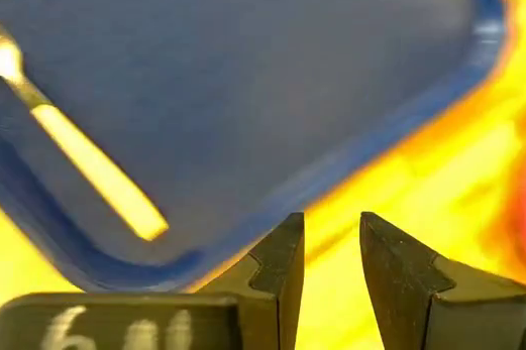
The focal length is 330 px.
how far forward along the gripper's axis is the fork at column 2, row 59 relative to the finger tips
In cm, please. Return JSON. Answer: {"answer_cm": 12.0}
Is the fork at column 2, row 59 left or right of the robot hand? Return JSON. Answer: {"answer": "left"}
